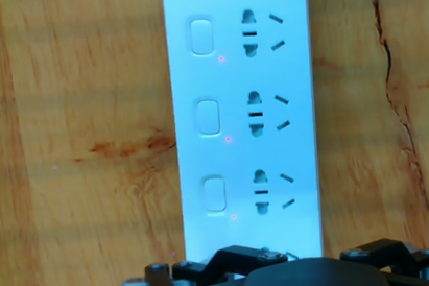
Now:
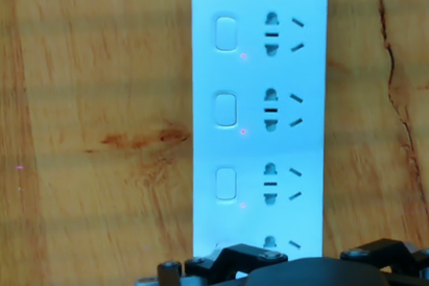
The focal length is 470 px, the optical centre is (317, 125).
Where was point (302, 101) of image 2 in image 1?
[287, 103]
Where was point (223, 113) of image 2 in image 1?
[206, 120]
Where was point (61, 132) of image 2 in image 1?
[49, 141]
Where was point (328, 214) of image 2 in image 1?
[324, 223]
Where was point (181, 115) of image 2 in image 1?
[167, 121]
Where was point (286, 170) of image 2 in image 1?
[277, 176]
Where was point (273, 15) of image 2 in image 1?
[250, 13]
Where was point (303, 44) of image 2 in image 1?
[283, 41]
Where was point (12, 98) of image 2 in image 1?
[1, 108]
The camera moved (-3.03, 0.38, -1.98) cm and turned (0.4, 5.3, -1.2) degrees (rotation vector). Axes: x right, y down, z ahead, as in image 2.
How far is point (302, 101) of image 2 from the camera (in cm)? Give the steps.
In image 1: (287, 103)
Lens distortion: small
Without the rotation = (287, 103) rotated by (-0.4, -5.3, 1.2) degrees = (243, 105)
Parallax in x = 243 − 302 = -59 px
Pixels from centre = 243 − 317 = -74 px
Depth = (focal length × move right − pixels from centre × move ahead) ÷ parallax = (470 × (-3.03) − (-74) × (-1.98)) ÷ (-59) = (-1424.1 − 146.52) ÷ (-59) = -1570.62 ÷ (-59) = 26.6 cm
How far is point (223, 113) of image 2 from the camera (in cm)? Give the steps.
In image 1: (206, 120)
Lens distortion: small
Without the rotation = (206, 120) rotated by (-0.4, -5.3, 1.2) degrees = (159, 120)
Parallax in x = 159 − 223 = -64 px
Pixels from centre = 159 − 317 = -158 px
Depth = (focal length × move right − pixels from centre × move ahead) ÷ parallax = (470 × (-3.03) − (-158) × (-1.98)) ÷ (-64) = (-1424.1 − 312.84) ÷ (-64) = -1736.94 ÷ (-64) = 27.1 cm
